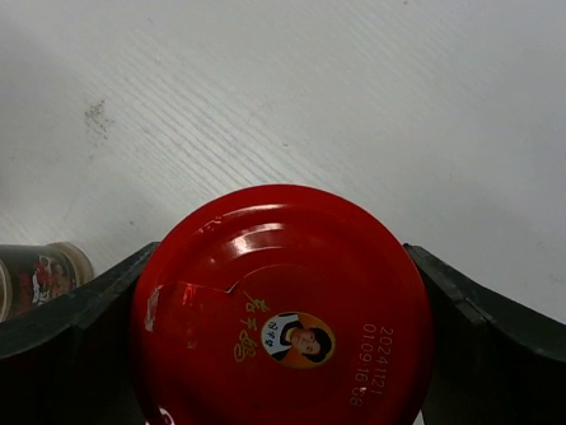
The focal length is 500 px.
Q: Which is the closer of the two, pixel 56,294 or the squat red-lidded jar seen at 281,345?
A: The squat red-lidded jar seen at 281,345.
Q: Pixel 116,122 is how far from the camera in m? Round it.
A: 0.25 m.
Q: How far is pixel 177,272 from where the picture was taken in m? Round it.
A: 0.11 m.
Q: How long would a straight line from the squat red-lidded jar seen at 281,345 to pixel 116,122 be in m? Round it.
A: 0.18 m.
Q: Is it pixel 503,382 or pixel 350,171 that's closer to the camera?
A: Pixel 503,382.
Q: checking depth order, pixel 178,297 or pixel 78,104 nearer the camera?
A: Pixel 178,297.
